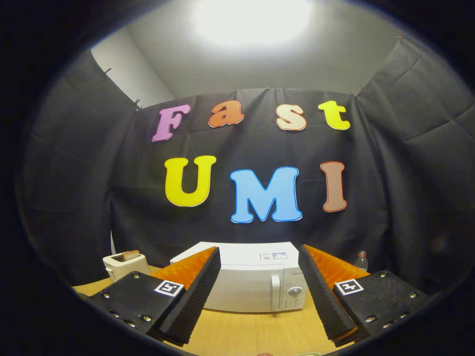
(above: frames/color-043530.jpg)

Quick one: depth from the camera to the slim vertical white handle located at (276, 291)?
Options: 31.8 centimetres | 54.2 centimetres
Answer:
31.8 centimetres
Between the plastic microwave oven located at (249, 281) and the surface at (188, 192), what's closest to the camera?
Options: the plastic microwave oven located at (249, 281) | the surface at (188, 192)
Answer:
the plastic microwave oven located at (249, 281)
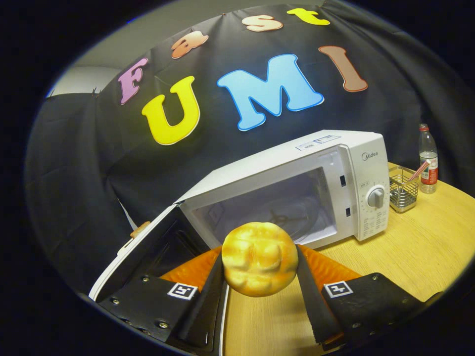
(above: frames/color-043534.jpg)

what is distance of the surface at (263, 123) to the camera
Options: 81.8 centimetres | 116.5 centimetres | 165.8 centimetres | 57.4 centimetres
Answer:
57.4 centimetres
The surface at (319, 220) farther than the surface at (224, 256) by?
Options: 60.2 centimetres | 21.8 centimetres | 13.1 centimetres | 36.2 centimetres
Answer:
21.8 centimetres
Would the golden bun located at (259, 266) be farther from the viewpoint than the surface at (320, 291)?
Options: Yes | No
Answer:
Yes
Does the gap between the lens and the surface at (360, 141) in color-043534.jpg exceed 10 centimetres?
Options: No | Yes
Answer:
Yes
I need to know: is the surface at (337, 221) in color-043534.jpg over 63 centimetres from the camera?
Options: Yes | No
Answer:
No
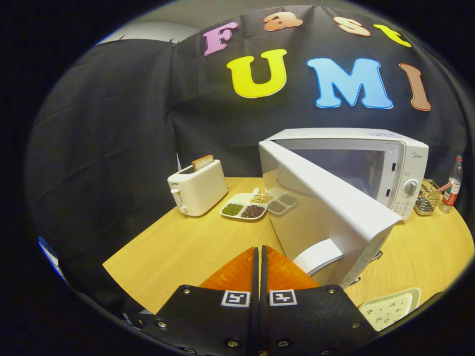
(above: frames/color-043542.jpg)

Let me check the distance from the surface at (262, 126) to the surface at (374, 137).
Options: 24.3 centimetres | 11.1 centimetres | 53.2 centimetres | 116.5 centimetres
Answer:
53.2 centimetres
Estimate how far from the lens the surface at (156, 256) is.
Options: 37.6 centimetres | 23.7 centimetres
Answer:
37.6 centimetres
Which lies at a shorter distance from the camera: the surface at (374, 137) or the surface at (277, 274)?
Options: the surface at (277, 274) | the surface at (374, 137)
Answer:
the surface at (277, 274)
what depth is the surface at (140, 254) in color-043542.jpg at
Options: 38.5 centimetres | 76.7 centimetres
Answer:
38.5 centimetres
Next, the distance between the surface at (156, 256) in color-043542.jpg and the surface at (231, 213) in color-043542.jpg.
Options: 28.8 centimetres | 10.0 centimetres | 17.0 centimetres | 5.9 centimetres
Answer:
28.8 centimetres
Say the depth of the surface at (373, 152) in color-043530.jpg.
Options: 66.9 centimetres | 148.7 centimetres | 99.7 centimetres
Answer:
66.9 centimetres
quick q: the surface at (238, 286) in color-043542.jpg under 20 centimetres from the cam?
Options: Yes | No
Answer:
Yes
